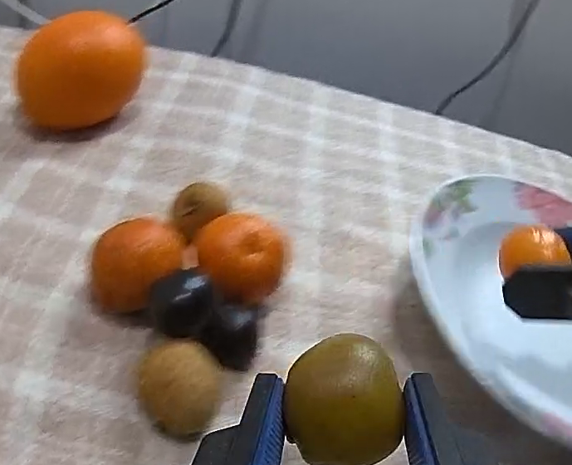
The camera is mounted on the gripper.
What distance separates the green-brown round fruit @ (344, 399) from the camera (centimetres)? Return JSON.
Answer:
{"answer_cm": 11.0}
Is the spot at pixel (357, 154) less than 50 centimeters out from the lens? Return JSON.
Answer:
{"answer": true}
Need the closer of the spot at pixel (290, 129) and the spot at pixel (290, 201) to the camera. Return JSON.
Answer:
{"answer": "spot at pixel (290, 201)"}
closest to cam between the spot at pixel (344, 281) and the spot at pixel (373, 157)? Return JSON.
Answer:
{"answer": "spot at pixel (344, 281)"}
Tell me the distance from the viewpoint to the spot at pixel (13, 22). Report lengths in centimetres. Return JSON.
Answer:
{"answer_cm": 46.5}
